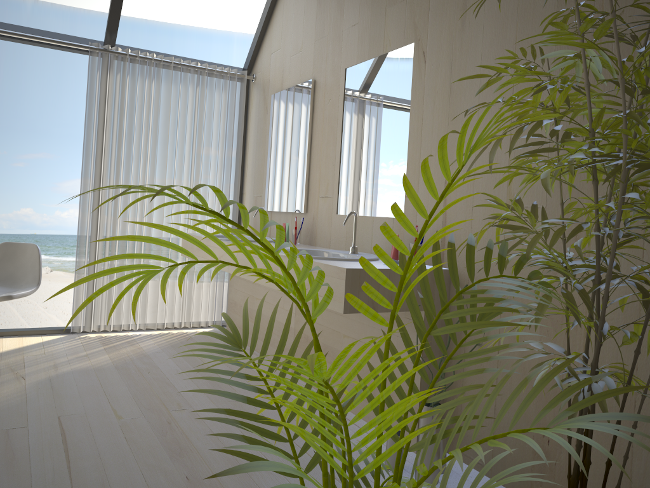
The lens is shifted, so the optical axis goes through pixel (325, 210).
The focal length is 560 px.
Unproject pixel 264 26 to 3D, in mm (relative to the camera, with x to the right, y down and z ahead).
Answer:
(-475, -1439, 4402)

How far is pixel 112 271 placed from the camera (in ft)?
3.01

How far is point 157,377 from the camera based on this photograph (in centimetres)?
317

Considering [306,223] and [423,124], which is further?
[306,223]

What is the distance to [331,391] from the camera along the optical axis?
2.23 ft

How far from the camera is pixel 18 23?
42.2 feet

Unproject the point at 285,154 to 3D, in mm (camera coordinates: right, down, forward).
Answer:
(-278, -393, 3938)

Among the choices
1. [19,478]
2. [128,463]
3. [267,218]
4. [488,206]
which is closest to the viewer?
[267,218]

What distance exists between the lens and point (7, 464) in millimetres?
2039

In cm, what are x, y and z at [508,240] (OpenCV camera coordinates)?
(36, 6, 111)

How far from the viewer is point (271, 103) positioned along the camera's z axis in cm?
420

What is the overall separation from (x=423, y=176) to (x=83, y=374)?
9.89 ft

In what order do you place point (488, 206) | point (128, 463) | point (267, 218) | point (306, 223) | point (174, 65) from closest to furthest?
point (267, 218) → point (488, 206) → point (128, 463) → point (306, 223) → point (174, 65)

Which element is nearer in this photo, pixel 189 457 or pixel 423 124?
pixel 189 457

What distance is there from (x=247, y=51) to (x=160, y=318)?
11.4 meters

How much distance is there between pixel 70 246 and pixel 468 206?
509 inches

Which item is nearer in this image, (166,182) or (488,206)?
(488,206)

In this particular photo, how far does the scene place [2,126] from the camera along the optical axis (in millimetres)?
12750

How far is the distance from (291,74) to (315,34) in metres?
0.40

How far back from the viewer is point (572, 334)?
6.19ft

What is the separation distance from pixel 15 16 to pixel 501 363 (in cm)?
1410

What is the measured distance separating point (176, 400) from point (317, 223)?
1.32m

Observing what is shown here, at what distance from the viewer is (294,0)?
4.01 m
